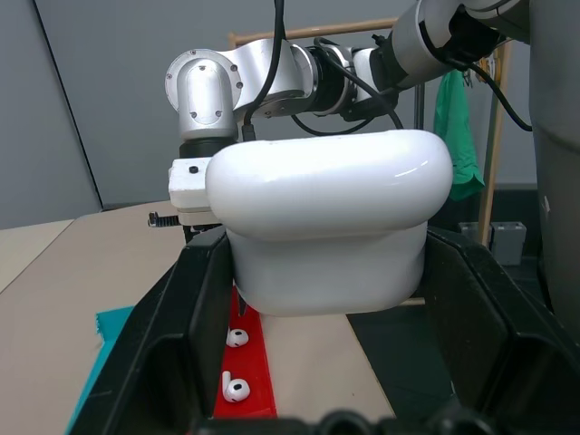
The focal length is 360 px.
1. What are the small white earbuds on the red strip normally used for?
They are normally used for listening to audio such as music or calls.
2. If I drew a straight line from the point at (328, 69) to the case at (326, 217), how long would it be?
31.1 cm
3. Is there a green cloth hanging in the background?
Yes, a green cloth is hanging in the background on the right.
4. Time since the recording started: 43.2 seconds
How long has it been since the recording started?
It has been 43.2 seconds since the recording started.
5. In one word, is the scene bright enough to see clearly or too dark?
Bright
